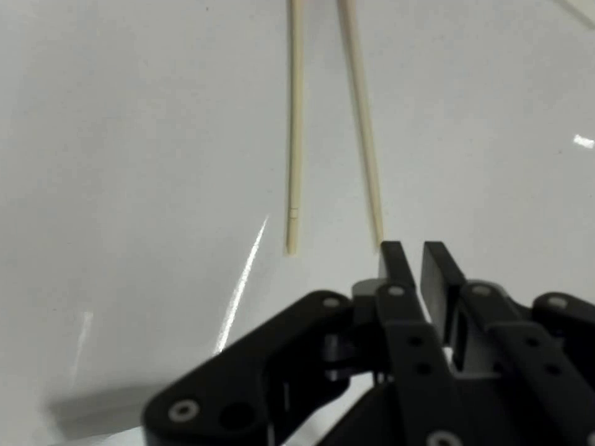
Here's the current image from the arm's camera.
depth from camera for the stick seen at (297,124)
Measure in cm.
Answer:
Estimated at 24.4 centimetres.
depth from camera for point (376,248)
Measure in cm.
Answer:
Estimated at 26.3 centimetres.
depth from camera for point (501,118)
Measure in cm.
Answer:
Estimated at 23.5 centimetres.
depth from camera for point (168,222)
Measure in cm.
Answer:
Estimated at 26.8 centimetres.
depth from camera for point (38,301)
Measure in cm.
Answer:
Estimated at 29.1 centimetres.
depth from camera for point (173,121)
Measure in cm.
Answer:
Estimated at 24.9 centimetres.
